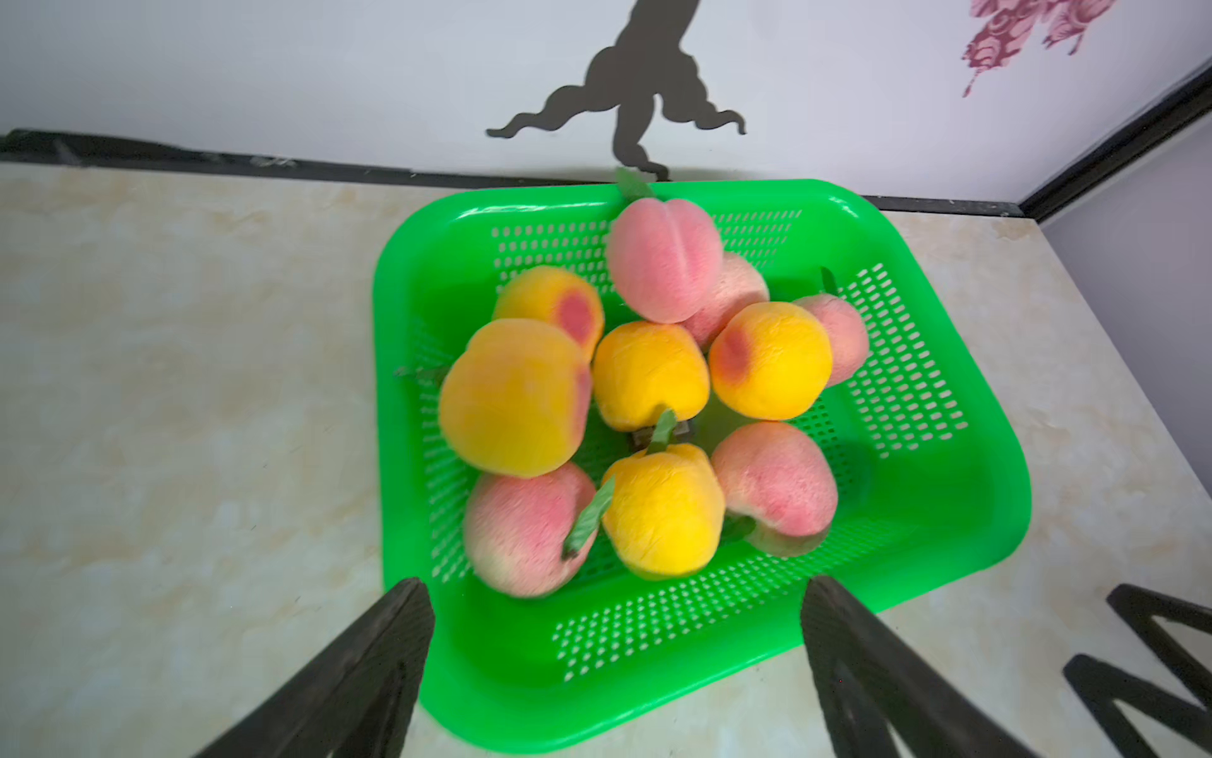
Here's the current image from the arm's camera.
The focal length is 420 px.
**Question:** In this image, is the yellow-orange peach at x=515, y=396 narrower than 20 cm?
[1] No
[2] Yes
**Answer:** [2]

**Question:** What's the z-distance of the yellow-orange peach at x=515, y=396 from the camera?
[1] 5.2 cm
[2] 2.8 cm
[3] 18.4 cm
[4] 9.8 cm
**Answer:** [3]

